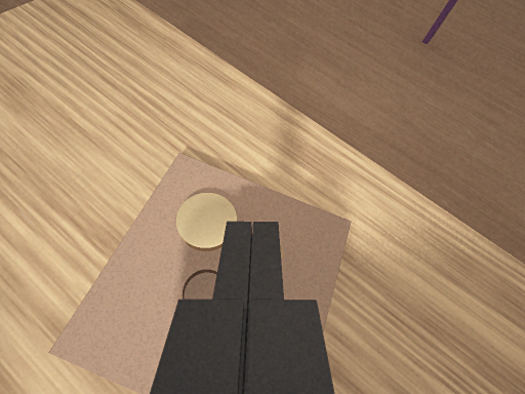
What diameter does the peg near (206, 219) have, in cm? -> 3.7 cm
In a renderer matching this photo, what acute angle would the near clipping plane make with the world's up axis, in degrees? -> 62 deg
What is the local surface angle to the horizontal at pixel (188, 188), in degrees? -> 0 deg
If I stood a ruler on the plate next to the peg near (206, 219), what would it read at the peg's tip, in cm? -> 0.7 cm
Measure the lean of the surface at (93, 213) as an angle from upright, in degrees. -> 90 deg
